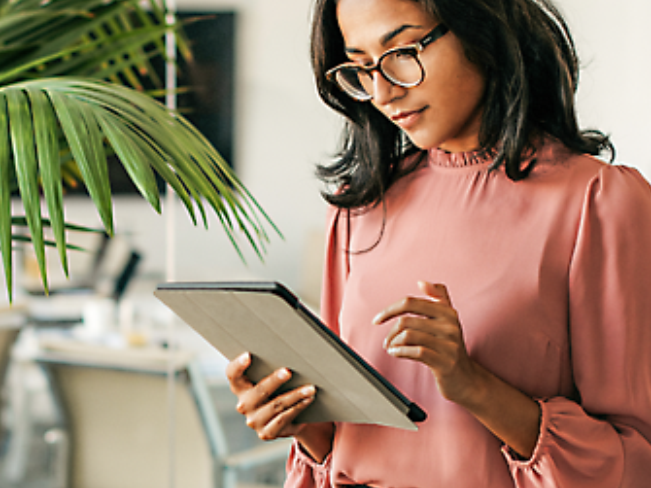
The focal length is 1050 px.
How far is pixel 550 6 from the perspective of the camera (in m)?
1.20

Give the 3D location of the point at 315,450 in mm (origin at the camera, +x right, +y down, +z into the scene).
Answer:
(-12, 252, 1284)

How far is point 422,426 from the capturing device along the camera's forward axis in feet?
3.78

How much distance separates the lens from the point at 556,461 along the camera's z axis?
1067mm

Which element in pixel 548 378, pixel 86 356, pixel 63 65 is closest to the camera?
pixel 548 378

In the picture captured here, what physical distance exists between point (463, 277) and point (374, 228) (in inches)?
5.9

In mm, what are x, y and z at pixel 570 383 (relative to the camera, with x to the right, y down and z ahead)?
(262, 151, 1161)

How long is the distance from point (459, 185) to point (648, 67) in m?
1.57

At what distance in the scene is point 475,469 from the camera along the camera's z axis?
1.12 m

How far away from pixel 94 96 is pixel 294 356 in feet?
1.25

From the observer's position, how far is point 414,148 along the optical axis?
1.30 m

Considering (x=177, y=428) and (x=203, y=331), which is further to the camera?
(x=177, y=428)

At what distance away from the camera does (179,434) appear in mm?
2364

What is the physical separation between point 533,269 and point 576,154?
0.14 meters

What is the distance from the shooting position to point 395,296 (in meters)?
1.21

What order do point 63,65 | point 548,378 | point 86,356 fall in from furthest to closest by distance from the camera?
point 86,356 > point 63,65 > point 548,378

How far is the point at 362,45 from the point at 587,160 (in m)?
0.27

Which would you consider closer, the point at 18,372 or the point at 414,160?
the point at 414,160

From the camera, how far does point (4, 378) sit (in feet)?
7.78

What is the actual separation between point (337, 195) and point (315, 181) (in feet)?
3.50

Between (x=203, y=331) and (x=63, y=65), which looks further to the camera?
(x=63, y=65)

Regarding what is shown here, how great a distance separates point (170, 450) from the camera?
2.38 meters

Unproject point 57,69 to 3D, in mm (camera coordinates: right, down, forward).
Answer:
(-409, -268, 1587)
